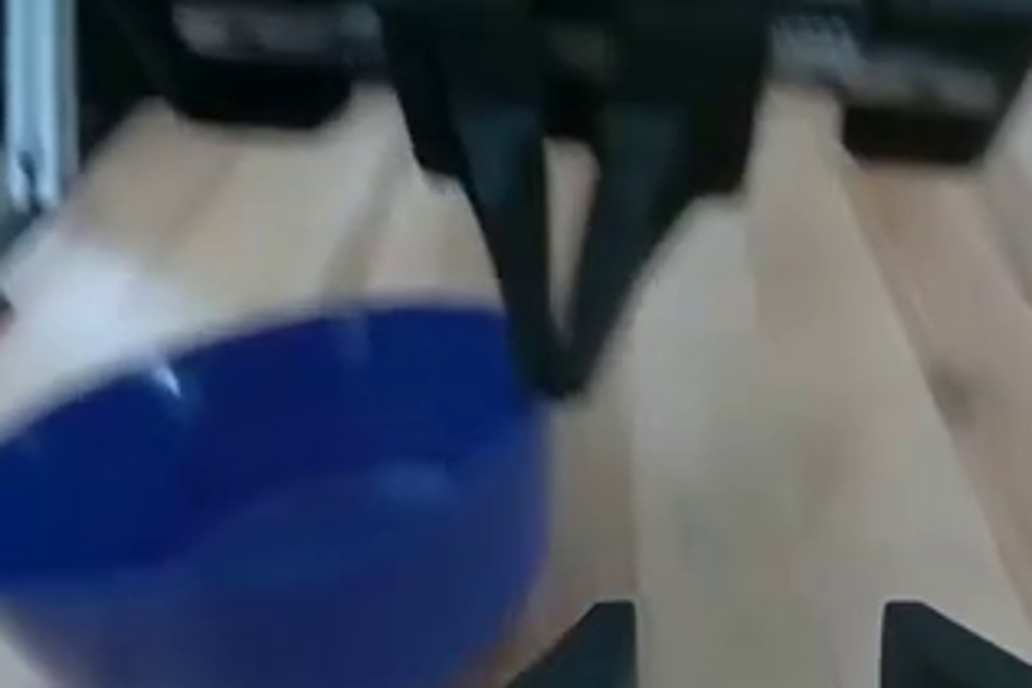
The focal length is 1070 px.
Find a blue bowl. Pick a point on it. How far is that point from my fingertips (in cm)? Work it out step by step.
Where the fingertips would meet: at (765, 634), depth ~ 10.9 cm
Blue bowl: at (244, 535), depth ~ 26.4 cm
Ahead = object depth - fingertip depth = 26.4 - 10.9 = 15.5 cm
Right of the fingertips ~ -11.4 cm
Down from the fingertips ~ 0.2 cm
Total distance = sqrt(ahead**2 + right**2 + down**2) = sqrt(15.5**2 + (-11.4)**2 + 0.2**2) = 19.2 cm
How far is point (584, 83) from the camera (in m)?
0.211
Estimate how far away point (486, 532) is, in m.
0.195
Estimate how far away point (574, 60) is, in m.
0.211
